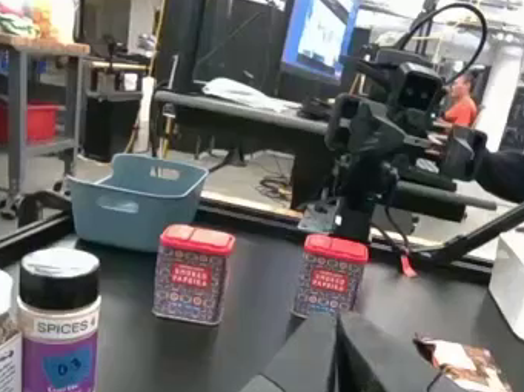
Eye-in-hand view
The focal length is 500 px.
Is the black lid inside the sphere of radius 500 millimetres centered on the gripper fingertips?
=> Yes
State whether the black lid lies to the right or left of the red spice box at (195, 248) as seen in the image.
=> Left
Using the black lid as the baseline, is the red spice box at (195, 248) closer to the camera or farther from it?
=> Farther
